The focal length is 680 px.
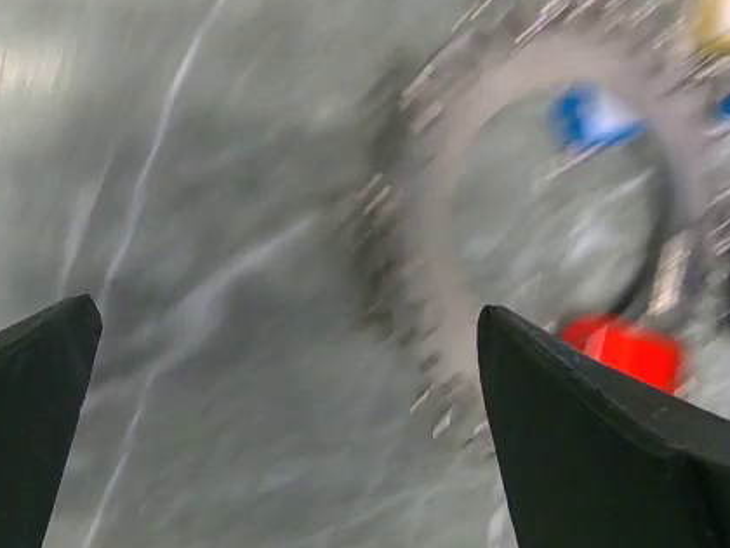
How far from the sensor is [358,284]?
214 mm

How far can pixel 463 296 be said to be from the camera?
9.05 inches

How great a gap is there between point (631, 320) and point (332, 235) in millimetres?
124

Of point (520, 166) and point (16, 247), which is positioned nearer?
point (16, 247)

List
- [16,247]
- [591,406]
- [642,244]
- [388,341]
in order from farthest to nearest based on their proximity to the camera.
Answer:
[642,244]
[388,341]
[16,247]
[591,406]

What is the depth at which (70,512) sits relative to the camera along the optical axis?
0.627 ft

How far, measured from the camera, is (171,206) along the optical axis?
0.186m

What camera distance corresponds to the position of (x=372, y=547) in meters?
0.234

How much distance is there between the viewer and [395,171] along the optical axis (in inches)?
8.33

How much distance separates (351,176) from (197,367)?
0.240 ft

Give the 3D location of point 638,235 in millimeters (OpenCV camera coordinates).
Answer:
(99, -14, 255)

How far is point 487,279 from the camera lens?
9.15 inches

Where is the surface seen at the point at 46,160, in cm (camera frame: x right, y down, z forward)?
(-8.4, -3.0, 17.1)

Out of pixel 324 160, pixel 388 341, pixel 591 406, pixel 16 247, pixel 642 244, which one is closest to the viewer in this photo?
pixel 591 406

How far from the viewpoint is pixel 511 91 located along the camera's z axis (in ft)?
0.731

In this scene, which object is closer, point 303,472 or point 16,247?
point 16,247

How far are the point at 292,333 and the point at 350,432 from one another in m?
0.040

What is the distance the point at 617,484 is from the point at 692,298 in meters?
0.209

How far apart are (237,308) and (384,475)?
3.08 inches

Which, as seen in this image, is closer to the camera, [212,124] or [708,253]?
[212,124]

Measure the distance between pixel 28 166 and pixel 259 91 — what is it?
6.6 cm

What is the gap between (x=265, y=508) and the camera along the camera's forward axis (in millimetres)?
215

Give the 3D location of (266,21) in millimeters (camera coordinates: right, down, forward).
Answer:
(-28, -71, 187)
